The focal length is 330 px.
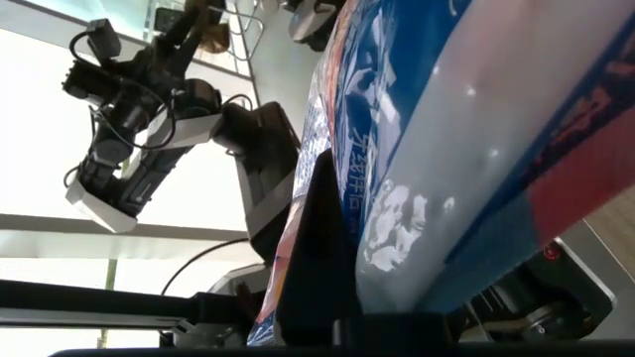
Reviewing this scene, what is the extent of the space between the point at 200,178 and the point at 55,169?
0.690 meters

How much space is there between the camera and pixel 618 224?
211mm

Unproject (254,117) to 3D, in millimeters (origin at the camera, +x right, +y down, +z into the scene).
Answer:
(-114, -111, 598)

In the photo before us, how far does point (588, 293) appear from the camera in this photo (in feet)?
2.081

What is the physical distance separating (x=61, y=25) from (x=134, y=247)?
169.2cm

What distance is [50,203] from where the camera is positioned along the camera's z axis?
143.2 centimetres

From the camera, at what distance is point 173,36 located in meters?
0.500

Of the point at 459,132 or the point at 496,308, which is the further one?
the point at 496,308

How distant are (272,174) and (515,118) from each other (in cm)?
50.2

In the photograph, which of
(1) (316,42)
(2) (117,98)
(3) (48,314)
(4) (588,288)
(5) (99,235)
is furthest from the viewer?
(1) (316,42)

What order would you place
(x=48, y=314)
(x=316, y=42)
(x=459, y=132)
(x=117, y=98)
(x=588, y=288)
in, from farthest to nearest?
1. (x=316, y=42)
2. (x=588, y=288)
3. (x=117, y=98)
4. (x=48, y=314)
5. (x=459, y=132)

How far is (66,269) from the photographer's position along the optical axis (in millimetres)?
1484

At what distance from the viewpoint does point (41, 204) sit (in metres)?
1.416

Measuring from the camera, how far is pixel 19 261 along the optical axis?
1418mm

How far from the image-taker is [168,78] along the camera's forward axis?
0.470 meters

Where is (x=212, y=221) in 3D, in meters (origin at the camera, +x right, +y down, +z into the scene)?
(-0.573, 0.243, 1.793)

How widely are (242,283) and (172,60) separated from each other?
33.5 centimetres

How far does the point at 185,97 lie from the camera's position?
505 mm

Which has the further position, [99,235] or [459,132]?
[99,235]

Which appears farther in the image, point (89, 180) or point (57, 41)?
point (57, 41)

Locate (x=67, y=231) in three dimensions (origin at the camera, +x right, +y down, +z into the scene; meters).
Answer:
(-1.075, 0.233, 1.389)

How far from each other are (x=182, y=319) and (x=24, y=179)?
1.611 m

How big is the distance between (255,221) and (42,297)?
0.942ft
